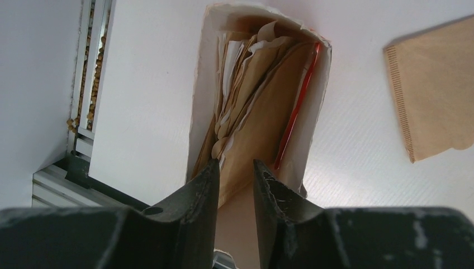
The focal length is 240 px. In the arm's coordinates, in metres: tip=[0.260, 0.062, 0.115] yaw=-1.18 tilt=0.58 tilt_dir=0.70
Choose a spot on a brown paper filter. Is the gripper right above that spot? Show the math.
Brown paper filter: pixel (430, 60)
Where the gripper would land: (239, 156)
Error right in the picture: about 0.145 m
Error up in the picture: about 0.059 m
Picture right, in the arm's axes = (cos(yaw), sin(yaw)) = (cos(-1.18), sin(-1.18)) = (0.381, -0.925)
Picture up, in the arm's axes = (-sin(yaw), cos(yaw)) = (0.925, 0.381)
Move = error right * picture right + error up * picture up = 0.145 * (0.381, -0.925) + 0.059 * (0.925, 0.381) = (0.110, -0.112) m
Target = tip + move = (0.260, 0.062) + (0.110, -0.112) = (0.370, -0.050) m
Length of the move = sqrt(0.110^2 + (-0.112)^2) = 0.157 m
Lined up (within 0.02 m)? 0.157 >= 0.02, so no
